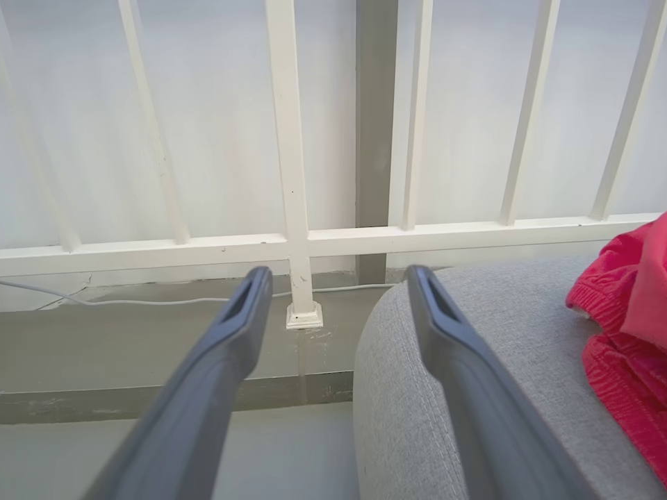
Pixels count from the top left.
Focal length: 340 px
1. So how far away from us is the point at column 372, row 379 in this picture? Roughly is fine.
30 centimetres
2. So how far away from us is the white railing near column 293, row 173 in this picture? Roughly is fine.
55 centimetres
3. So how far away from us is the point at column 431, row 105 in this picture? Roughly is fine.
77 centimetres
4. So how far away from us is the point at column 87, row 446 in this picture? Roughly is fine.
52 centimetres
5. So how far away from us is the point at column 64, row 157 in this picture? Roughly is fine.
74 centimetres
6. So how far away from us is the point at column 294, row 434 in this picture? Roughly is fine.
54 centimetres
